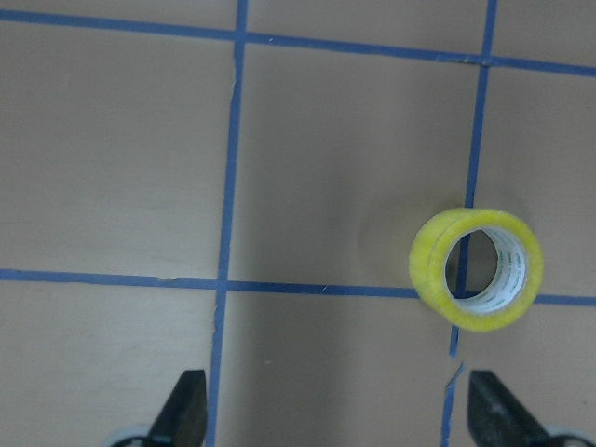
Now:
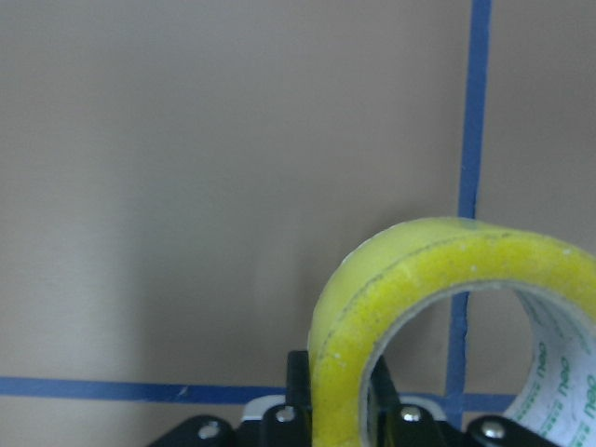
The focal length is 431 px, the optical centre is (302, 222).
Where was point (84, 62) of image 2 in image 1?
[245, 105]
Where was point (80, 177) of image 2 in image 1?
[242, 168]
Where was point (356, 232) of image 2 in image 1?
[390, 197]
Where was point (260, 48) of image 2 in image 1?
[339, 99]
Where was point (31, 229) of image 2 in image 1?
[213, 197]
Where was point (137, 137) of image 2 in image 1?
[273, 146]
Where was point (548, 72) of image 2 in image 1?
[489, 112]
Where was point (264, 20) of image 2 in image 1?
[342, 84]
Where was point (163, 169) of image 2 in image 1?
[287, 163]
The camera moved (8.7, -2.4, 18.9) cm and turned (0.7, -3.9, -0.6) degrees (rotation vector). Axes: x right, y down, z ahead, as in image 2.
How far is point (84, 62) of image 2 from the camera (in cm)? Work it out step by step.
In image 1: (245, 105)
Lens distortion: small
With the camera's turn undone = (245, 105) rotated by (-0.7, 3.9, 0.6) degrees = (276, 111)
Disparity in x = 276 - 84 = 192 px
Pixels from centre = 276 - 302 = -26 px
Depth = (focal length · move right - pixels from centre · move ahead) / disparity = (431 · 8.7 - (-26) · 18.9) / 192 = (3749.7 - (-491.4)) / 192 = 4241.1 / 192 = 22.1 cm
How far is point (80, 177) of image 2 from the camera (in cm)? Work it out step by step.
In image 1: (242, 168)
Lens distortion: small
With the camera's turn undone = (242, 168) rotated by (-0.7, 3.9, 0.6) degrees = (272, 173)
Disparity in x = 272 - 80 = 192 px
Pixels from centre = 272 - 302 = -30 px
Depth = (focal length · move right - pixels from centre · move ahead) / disparity = (431 · 8.7 - (-30) · 18.9) / 192 = (3749.7 - (-567)) / 192 = 4316.7 / 192 = 22.5 cm
